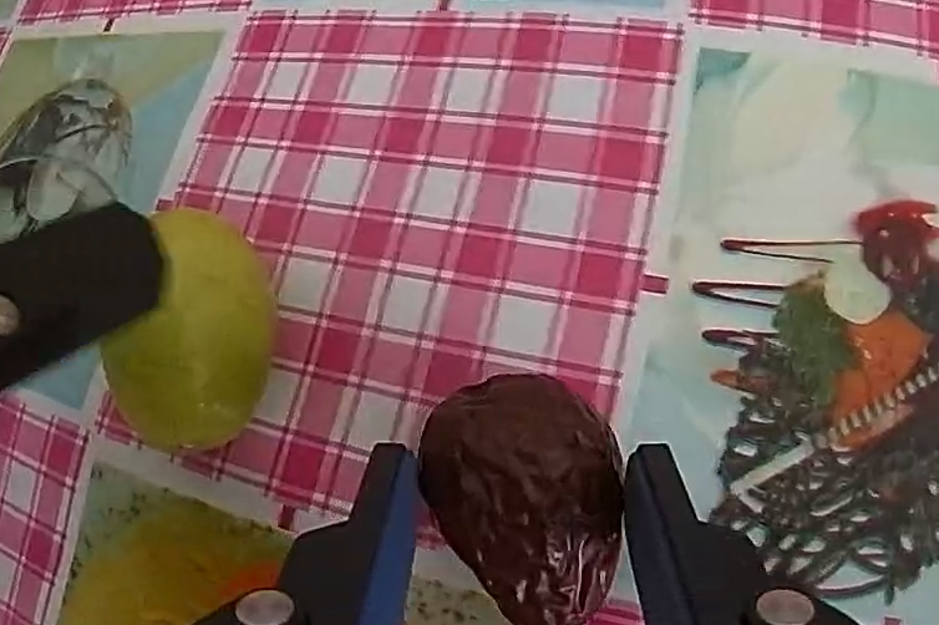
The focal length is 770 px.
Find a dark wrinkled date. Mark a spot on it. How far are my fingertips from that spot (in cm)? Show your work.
Where the fingertips would meet: pixel (520, 481), depth ≈ 12.9 cm
Dark wrinkled date: pixel (527, 496), depth ≈ 10.8 cm
Ahead = object depth - fingertip depth = 10.8 - 12.9 = -2.1 cm
Right of the fingertips ≈ 0.1 cm
Down from the fingertips ≈ -0.4 cm
Distance = sqrt(ahead^2 + right^2 + down^2) = sqrt((-2.1)^2 + 0.1^2 + (-0.4)^2) = 2.1 cm
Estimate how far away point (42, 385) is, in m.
0.176
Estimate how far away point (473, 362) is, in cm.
15.4
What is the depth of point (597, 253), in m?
0.156
